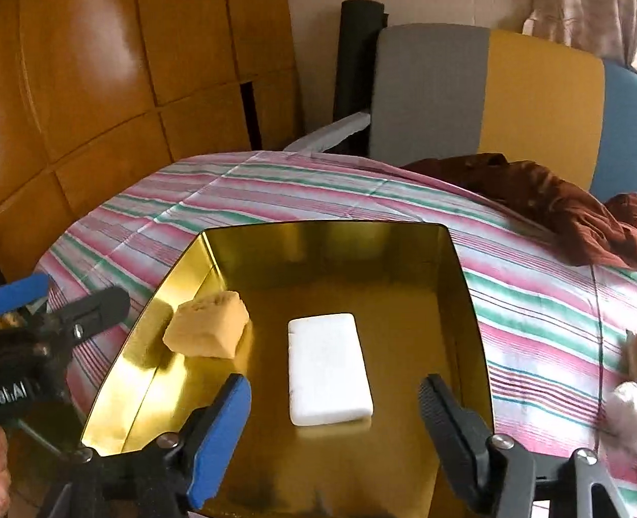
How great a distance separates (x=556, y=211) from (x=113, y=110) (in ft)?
3.43

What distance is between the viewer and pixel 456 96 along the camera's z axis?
0.79 metres

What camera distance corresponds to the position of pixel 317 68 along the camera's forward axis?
49.42 inches

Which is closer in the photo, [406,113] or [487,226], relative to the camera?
[487,226]

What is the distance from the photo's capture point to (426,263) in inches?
12.58

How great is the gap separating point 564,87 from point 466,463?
1.01 meters

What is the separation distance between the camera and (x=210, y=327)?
0.24m

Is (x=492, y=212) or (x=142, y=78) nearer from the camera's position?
(x=492, y=212)

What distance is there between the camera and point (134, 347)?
0.23 metres

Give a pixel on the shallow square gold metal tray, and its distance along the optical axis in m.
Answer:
(463,294), 0.226 m

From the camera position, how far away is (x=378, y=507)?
5.94 inches

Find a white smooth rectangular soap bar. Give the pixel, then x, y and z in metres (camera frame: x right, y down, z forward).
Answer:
(328, 368), at (0.007, 0.080, 0.219)

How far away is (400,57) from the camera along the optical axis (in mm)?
848

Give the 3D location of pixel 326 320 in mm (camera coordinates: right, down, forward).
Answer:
(7, 51, 259)

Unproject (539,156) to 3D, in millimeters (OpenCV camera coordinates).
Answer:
(629, -320, 710)

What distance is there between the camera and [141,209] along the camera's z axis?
1.867ft

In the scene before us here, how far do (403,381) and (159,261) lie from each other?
0.36 meters

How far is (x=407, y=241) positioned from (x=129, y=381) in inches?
11.67

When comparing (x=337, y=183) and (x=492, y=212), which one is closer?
(x=492, y=212)

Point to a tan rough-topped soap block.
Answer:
[206, 324]
